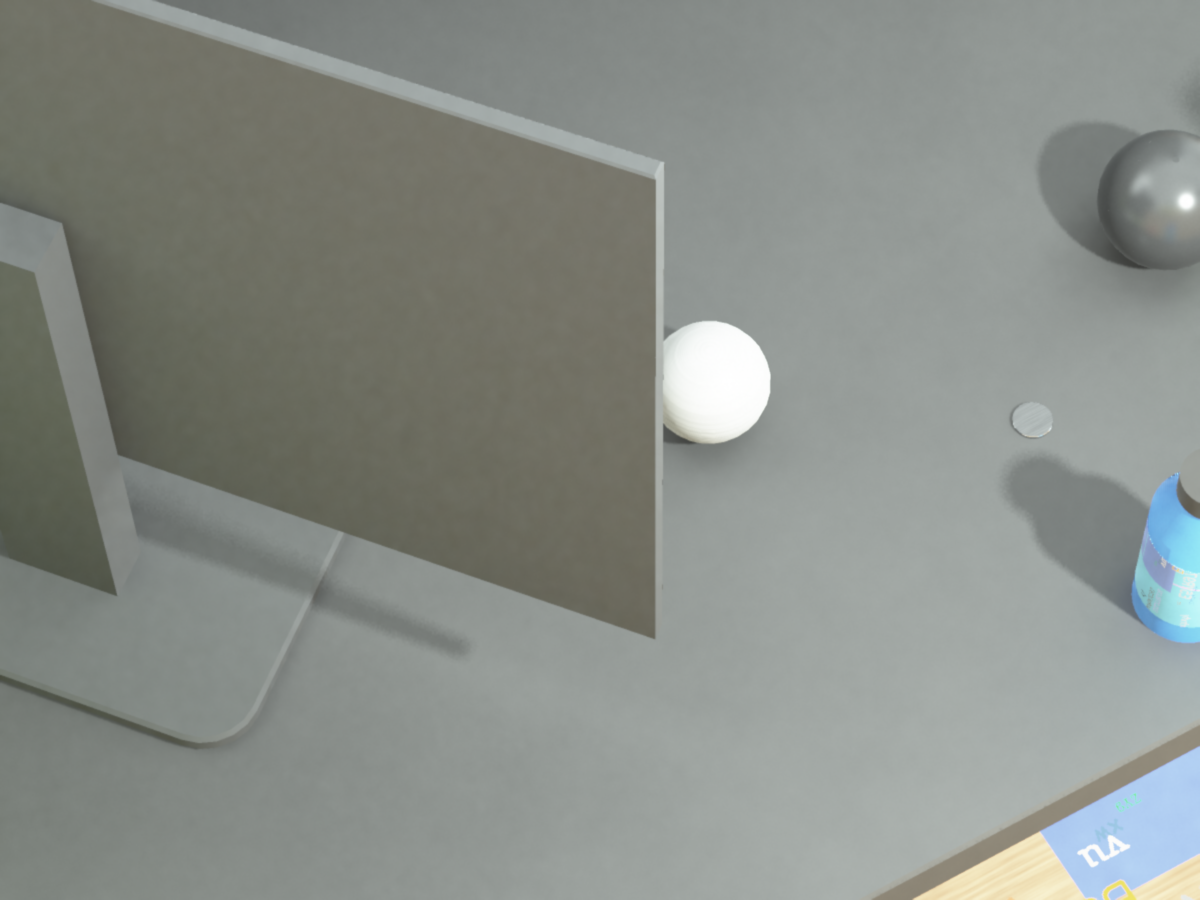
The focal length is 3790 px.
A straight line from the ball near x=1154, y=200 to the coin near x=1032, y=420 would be 0.1m long.
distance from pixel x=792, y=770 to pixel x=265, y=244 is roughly 0.4m
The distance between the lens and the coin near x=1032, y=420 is 1.8m.
